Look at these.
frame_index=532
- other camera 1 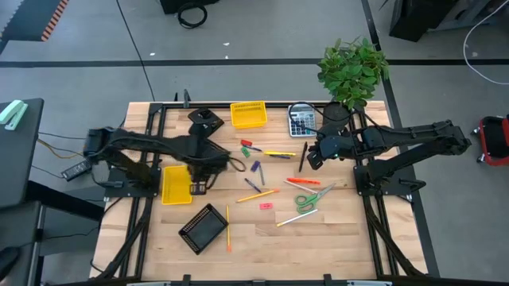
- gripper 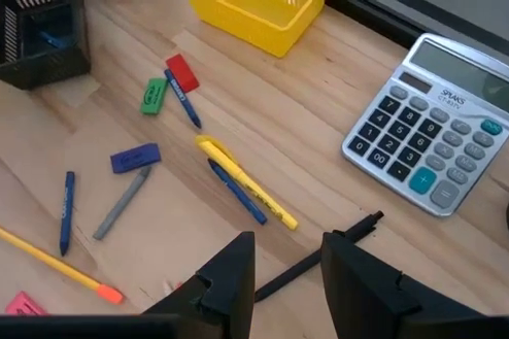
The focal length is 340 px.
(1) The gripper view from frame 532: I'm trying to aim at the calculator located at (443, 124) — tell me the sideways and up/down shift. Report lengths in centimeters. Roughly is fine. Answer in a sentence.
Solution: Centering the claw on the calculator located at (443, 124) means moving it 16 cm to the right and 0 cm up.
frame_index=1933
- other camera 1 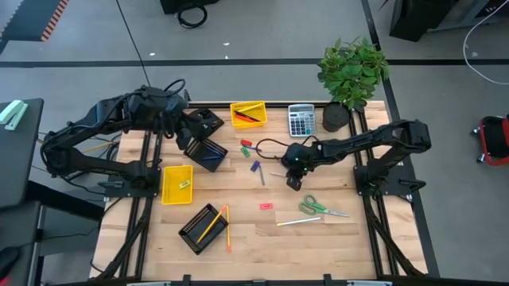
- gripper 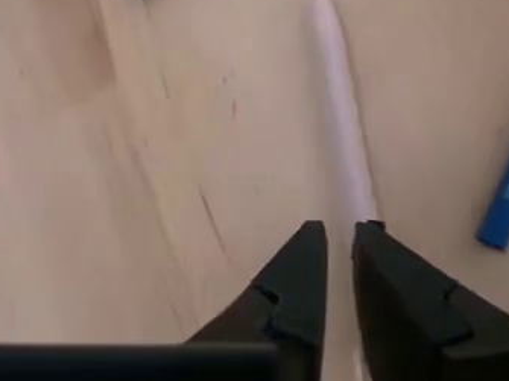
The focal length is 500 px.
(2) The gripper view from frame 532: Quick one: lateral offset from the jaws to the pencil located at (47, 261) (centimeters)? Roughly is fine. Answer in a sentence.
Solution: The left/right displacement of the pencil located at (47, 261) relative to the tool tip is 21 cm to the left.
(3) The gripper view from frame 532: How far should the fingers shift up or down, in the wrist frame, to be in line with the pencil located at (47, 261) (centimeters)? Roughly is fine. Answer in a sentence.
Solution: The up/down offset of the pencil located at (47, 261) from the tool axis, in the end effector's frame, is 12 cm down.
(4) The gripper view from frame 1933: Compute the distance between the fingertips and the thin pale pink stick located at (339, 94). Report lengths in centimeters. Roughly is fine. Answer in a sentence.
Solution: The gap from the gripper tips to the thin pale pink stick located at (339, 94) is around 4 cm.
